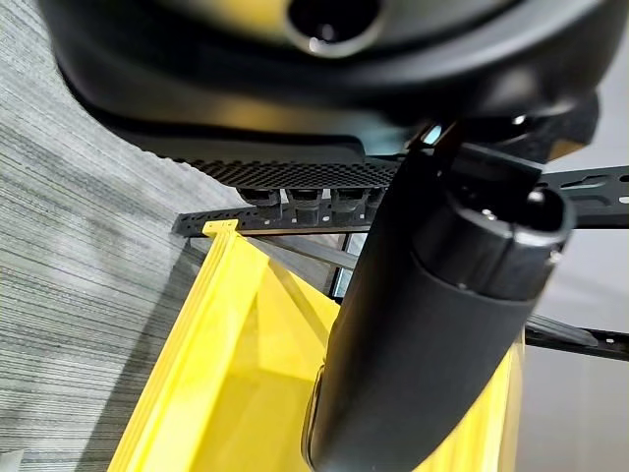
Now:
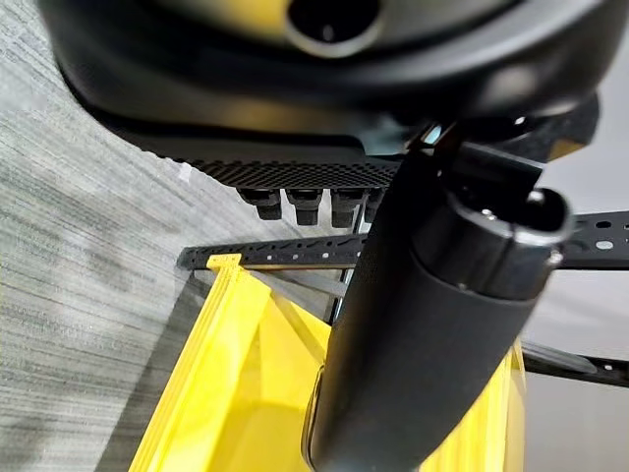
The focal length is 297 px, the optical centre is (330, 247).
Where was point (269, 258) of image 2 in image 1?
[267, 222]
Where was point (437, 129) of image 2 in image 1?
on the gripper
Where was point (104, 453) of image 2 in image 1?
[101, 418]
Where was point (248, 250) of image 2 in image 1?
[245, 215]
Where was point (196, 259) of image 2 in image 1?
[191, 226]
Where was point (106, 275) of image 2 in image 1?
[98, 240]
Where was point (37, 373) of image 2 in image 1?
[30, 336]
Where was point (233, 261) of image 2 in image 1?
[229, 226]
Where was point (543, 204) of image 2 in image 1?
on the gripper
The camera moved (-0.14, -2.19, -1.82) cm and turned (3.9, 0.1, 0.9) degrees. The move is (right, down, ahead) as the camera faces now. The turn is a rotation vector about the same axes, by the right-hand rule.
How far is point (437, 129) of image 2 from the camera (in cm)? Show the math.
Same point in image 1: it moves with the camera, so can't triangulate
Estimated depth ≈ 5.8 cm
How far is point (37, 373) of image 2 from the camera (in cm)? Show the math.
Same point in image 1: (30, 336)
Lens distortion: too large to triangulate
Estimated depth ≈ 44.2 cm
